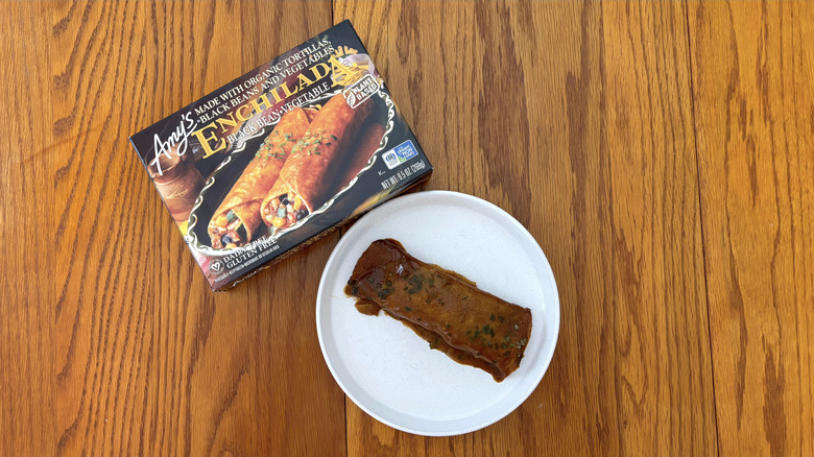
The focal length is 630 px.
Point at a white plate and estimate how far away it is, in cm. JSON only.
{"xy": [406, 356], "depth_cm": 53.1}
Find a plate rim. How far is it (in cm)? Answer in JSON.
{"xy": [552, 311], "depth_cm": 52.0}
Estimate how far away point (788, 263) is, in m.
0.555
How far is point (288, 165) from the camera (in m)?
0.488
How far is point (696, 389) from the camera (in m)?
0.543
